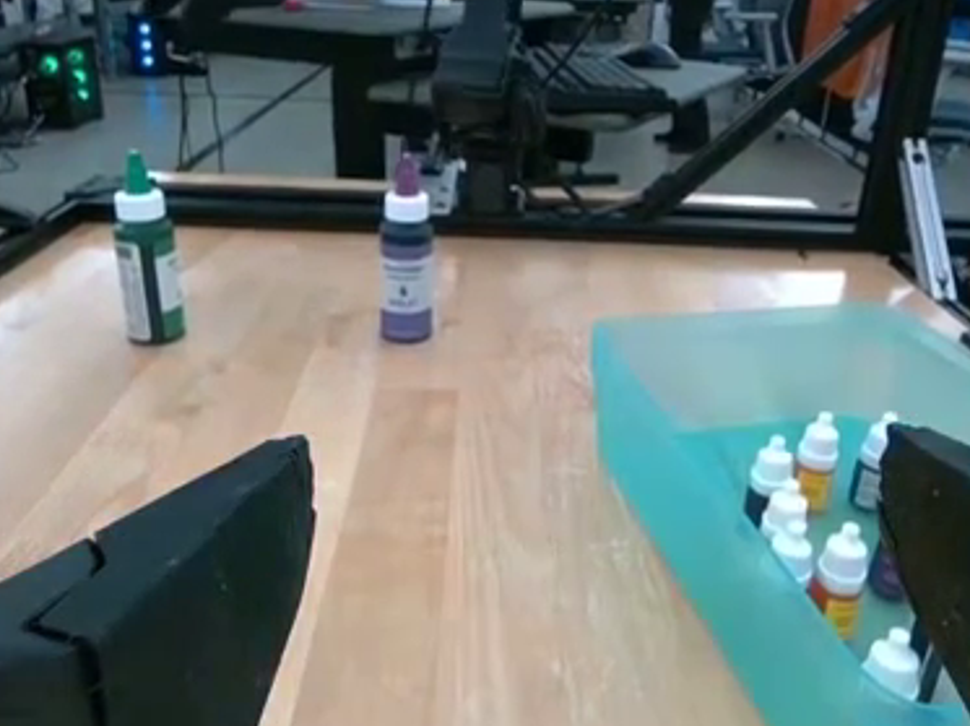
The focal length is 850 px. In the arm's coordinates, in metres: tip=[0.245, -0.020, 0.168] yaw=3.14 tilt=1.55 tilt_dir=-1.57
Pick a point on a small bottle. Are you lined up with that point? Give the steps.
Small bottle: pixel (820, 448)
Where the gripper would land, going straight down: below the picture
Offset right in the picture ~ 0.141 m
Offset up in the picture ~ 0.246 m
Picture right, in the arm's axes = (cos(yaw), sin(yaw)) = (cos(3.14), sin(3.14)) = (-1.000, 0.002)
Picture up, in the arm's axes = (-sin(yaw), cos(yaw)) = (-0.002, -1.000)
Move = offset right * picture right + offset up * picture up = 0.141 * (-1.000, 0.002) + 0.246 * (-0.002, -1.000) = (-0.141, -0.246) m
Goal = tip + move = (0.245, -0.020) + (-0.141, -0.246) = (0.104, -0.266) m
Length of the move = sqrt((-0.141)**2 + (-0.246)**2) = 0.284 m
Lined up (within 0.02 m)? 0.284 >= 0.02, so no
